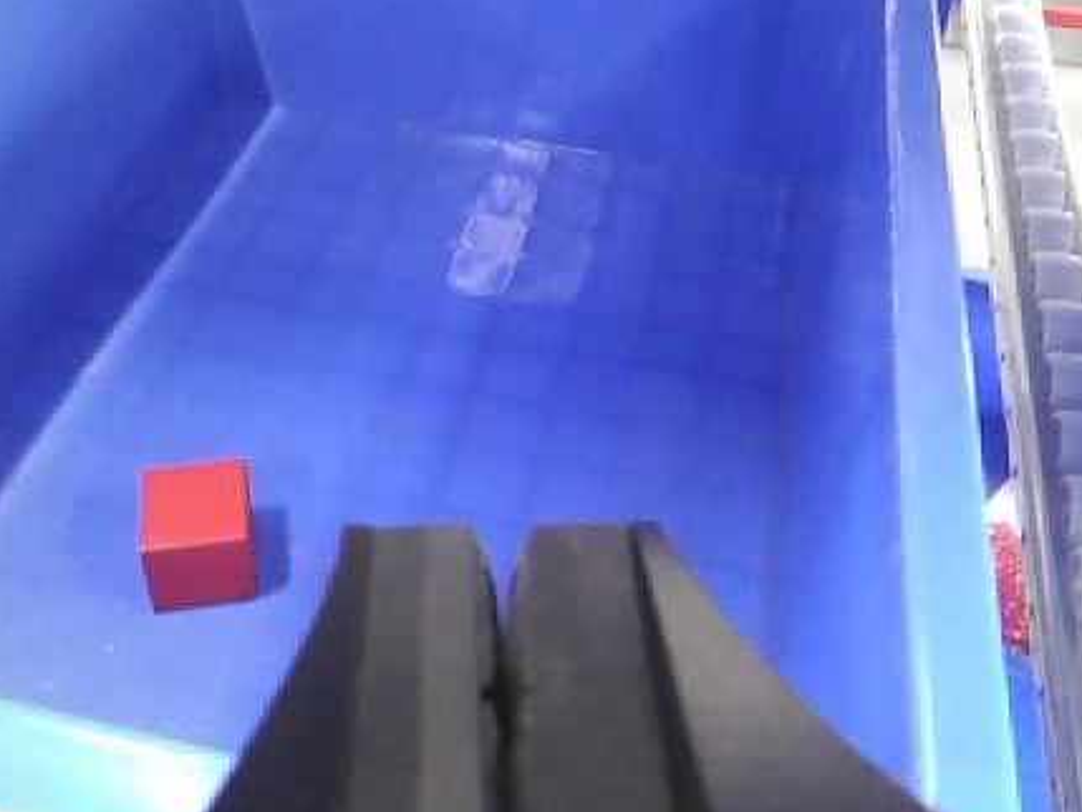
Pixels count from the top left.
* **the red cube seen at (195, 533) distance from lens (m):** 0.409
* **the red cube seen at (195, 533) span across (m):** 0.036
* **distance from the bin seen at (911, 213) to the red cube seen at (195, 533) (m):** 0.246
